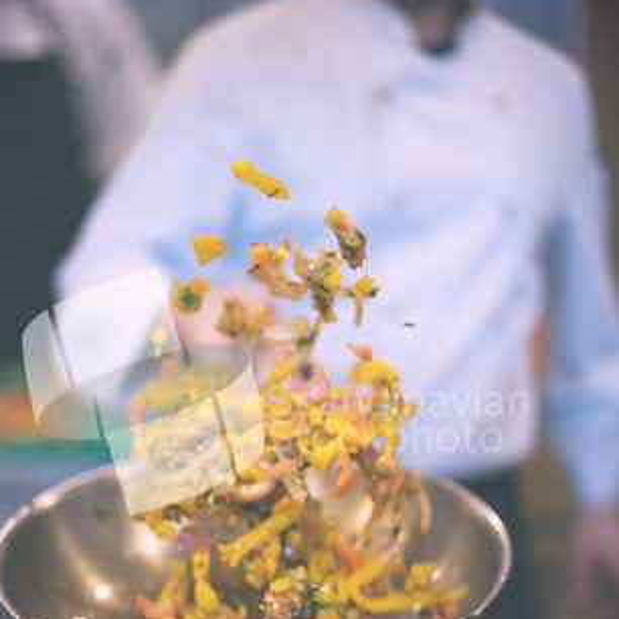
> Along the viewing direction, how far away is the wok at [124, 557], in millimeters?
Maybe 776 millimeters.
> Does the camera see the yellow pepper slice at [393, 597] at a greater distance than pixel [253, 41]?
No.
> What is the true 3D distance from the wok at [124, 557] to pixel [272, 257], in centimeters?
They're about 24.4 centimeters apart.
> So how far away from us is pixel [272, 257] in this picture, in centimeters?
I'd say 66.2 centimeters.
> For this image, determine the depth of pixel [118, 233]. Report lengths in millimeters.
About 948 millimeters.
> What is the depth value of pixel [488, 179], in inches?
Somewhere near 40.7 inches.
